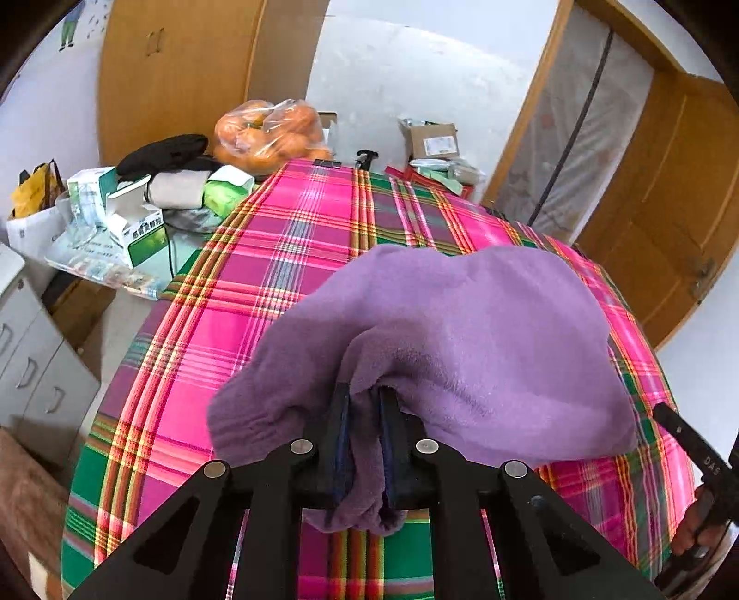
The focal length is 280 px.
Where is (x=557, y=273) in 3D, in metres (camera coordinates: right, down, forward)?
(0.178, -0.042, 0.222)

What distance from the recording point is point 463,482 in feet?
0.203

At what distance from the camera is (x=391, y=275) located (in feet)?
0.574

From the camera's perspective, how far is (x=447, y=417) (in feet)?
0.394

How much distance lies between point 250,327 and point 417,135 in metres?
1.133

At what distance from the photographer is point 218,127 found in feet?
1.655

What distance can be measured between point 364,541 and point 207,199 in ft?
1.995

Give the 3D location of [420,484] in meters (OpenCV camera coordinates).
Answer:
(0.015, 0.046, 0.068)

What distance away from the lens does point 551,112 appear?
1008 millimetres

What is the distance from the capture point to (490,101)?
2.958 ft

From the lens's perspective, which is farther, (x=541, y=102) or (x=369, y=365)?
(x=541, y=102)

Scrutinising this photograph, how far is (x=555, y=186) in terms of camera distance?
1317mm

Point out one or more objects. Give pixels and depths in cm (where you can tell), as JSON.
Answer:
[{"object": "plaid cloth", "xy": [287, 259], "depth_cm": 25.5}, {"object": "purple garment", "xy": [462, 342]}, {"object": "bag", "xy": [273, 134], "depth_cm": 52.5}]

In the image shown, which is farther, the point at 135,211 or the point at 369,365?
the point at 135,211

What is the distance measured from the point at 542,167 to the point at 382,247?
1.680m

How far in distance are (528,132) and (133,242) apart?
1741 millimetres

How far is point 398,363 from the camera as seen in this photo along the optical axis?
117 mm

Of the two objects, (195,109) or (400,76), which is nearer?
(195,109)
